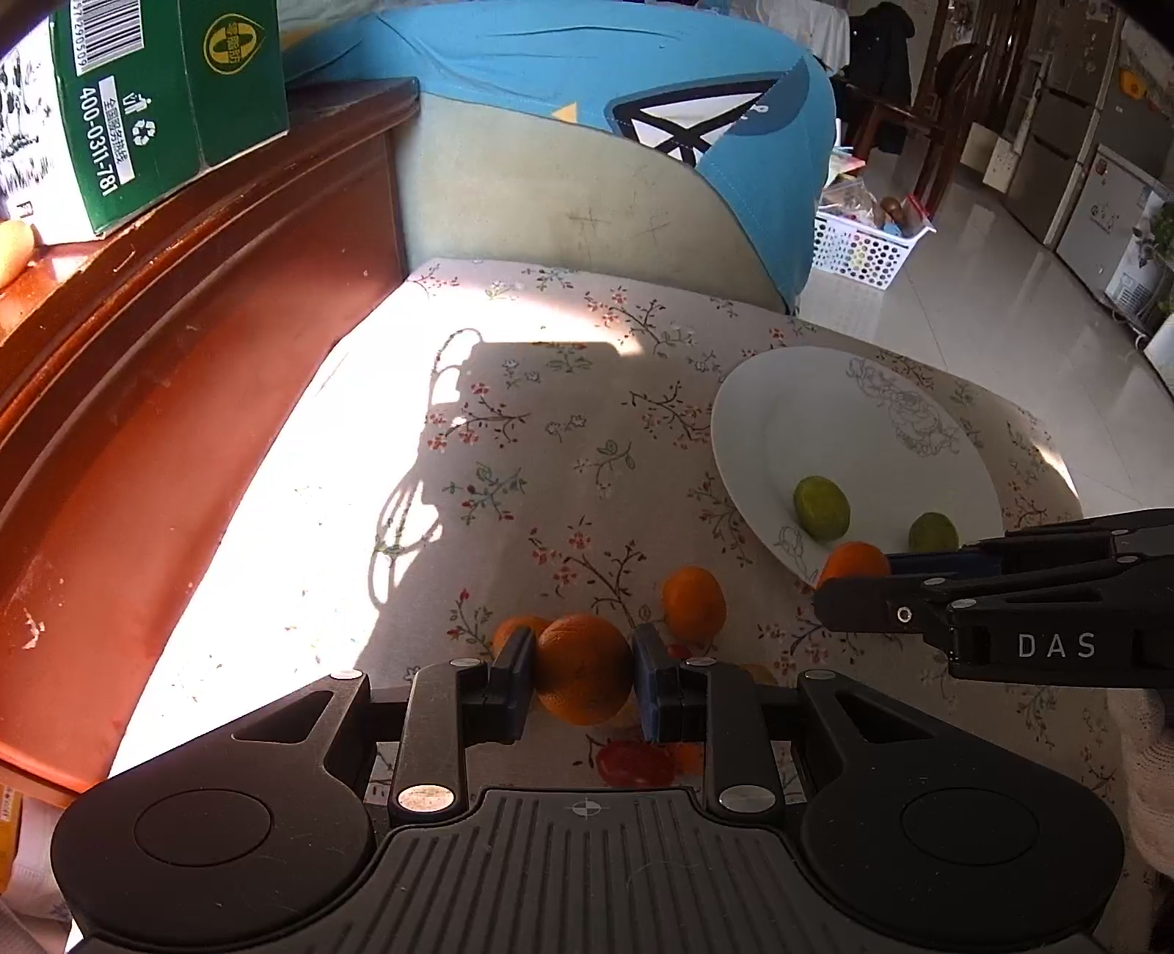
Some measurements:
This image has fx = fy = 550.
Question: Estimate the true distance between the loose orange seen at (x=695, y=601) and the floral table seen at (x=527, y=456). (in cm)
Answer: 12.7 cm

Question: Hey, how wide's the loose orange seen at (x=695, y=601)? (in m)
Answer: 0.027 m

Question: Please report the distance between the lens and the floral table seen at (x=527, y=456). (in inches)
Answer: 11.8 in

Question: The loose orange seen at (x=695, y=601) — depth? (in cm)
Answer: 22.7 cm

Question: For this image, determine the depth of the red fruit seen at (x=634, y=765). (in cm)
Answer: 19.4 cm

